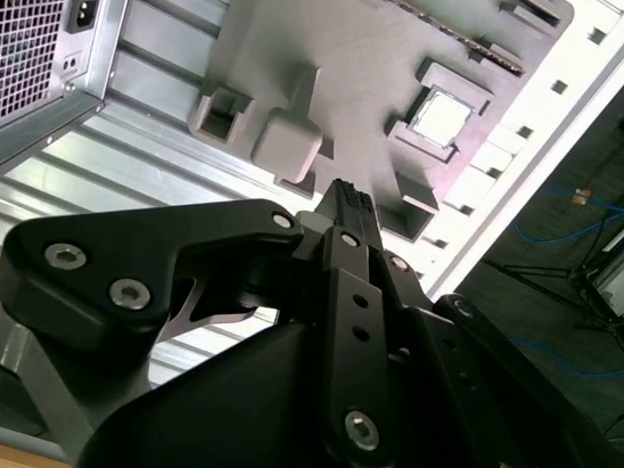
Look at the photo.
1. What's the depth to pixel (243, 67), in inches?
13.3in.
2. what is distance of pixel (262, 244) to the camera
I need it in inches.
4.3in.
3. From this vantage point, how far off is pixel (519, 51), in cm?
32.6cm.
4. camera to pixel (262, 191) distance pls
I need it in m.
0.400m.
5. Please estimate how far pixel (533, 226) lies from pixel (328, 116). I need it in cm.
121.7cm.
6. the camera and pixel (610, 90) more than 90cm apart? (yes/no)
No.
